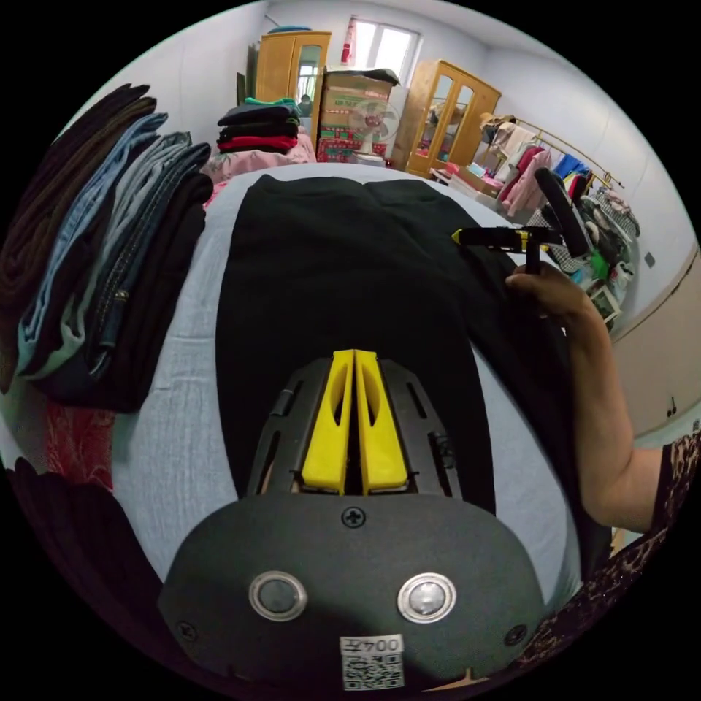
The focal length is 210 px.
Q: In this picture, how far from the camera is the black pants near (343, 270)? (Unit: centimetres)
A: Approximately 23.2 cm
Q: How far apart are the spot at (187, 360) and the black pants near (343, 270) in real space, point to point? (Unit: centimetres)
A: Approximately 20.1 cm
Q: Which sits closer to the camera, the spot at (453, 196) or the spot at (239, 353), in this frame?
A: The spot at (239, 353)
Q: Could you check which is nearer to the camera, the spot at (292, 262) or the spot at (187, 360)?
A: The spot at (187, 360)
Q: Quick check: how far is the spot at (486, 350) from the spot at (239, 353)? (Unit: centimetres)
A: Approximately 28.6 cm
